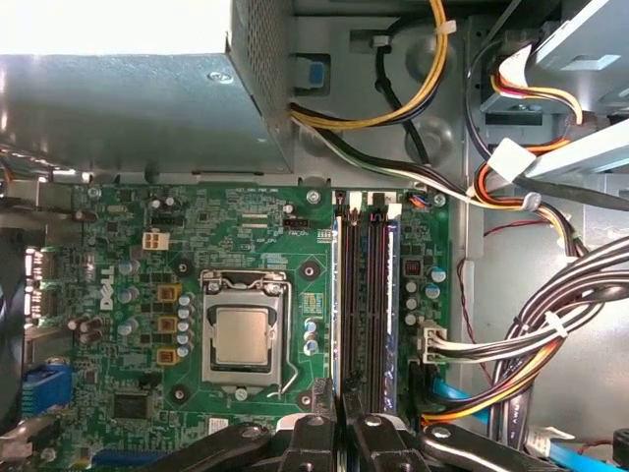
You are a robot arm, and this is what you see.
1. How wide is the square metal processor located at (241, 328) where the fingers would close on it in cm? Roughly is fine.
3 cm
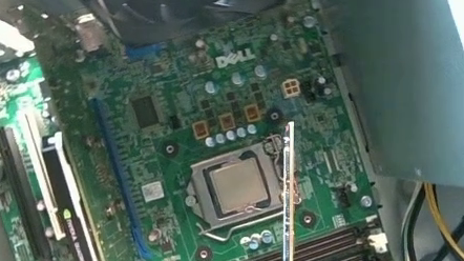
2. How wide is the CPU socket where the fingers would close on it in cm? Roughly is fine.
6 cm
